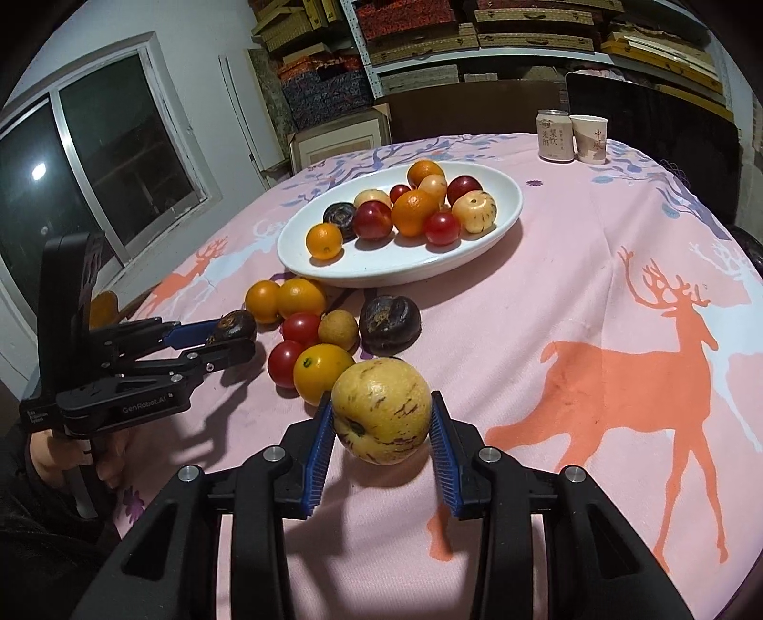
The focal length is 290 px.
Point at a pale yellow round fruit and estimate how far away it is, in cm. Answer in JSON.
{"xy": [337, 328], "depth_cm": 18.8}
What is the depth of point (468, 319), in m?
0.190
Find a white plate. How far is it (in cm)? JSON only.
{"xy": [409, 253], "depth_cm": 25.5}
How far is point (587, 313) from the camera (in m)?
0.148
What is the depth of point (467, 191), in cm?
26.0
